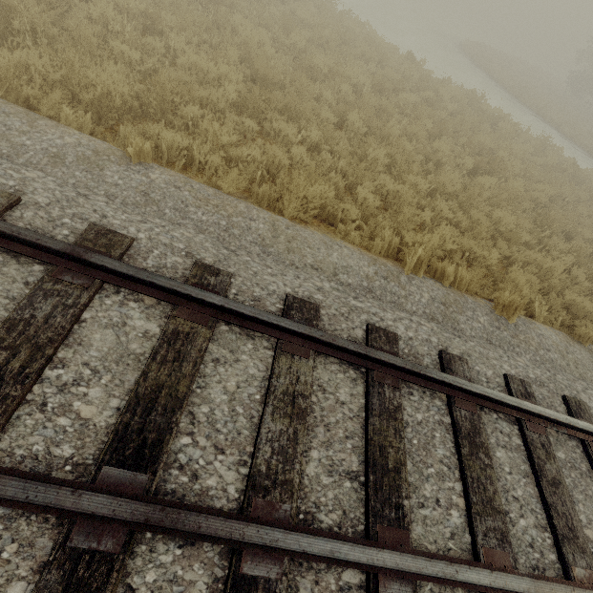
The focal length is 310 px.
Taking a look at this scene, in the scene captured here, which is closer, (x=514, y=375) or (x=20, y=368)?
(x=20, y=368)

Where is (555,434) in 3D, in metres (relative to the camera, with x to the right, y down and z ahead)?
(3.07, 1.64, 3.68)

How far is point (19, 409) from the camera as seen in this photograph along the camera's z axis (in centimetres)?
197

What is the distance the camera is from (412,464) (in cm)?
279

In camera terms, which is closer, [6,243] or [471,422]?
[6,243]

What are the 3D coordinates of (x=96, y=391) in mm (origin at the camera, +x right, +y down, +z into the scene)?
(-1426, 674, 2178)

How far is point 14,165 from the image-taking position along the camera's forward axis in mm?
3015

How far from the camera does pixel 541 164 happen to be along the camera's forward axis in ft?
41.2

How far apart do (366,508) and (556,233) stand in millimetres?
10289

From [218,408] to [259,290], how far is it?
1249mm

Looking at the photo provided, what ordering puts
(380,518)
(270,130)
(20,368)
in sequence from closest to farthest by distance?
(20,368) < (380,518) < (270,130)

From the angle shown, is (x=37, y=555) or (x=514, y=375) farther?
(x=514, y=375)

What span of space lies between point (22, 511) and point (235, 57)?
26.3 feet

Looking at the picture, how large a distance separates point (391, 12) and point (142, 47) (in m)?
28.2

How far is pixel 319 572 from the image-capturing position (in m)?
2.10

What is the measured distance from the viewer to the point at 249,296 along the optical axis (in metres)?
3.12

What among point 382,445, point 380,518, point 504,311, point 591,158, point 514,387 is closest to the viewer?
point 380,518

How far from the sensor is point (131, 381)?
229 centimetres

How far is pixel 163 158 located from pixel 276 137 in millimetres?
2449

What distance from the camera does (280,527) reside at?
209 cm

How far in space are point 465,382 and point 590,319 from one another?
5.26m

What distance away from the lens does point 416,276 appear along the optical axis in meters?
4.77
